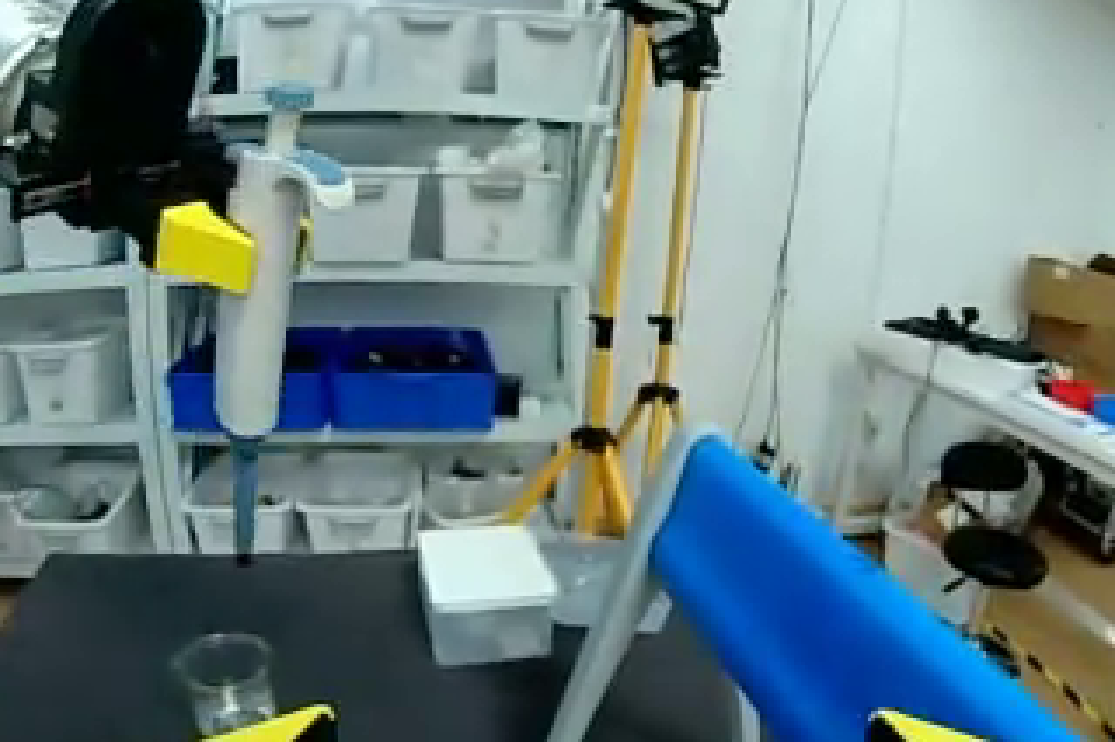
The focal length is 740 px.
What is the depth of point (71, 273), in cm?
145.6
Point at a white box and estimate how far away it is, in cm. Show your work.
Position in the image: (489, 586)
Opposite edges: (424, 600), (556, 591)
Size in pixels = √((556 − 424)² + (600 − 591)²) = 132 px
True size ≈ 10.8 cm
Distance = focal length × true size / size in pixels = 740 × 10.8 / 132 = 60.5 cm
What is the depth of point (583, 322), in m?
2.336
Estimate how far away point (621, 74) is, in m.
1.719
